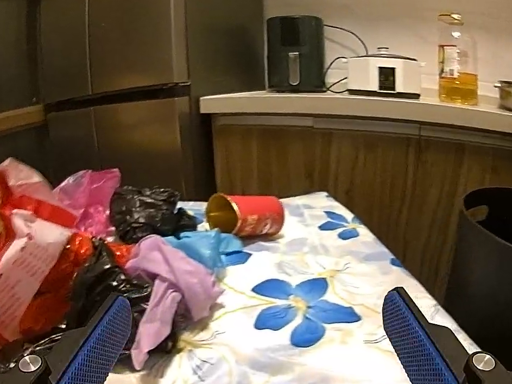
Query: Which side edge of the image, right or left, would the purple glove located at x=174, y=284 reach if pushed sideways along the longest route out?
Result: right
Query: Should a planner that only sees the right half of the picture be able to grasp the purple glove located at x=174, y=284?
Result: no
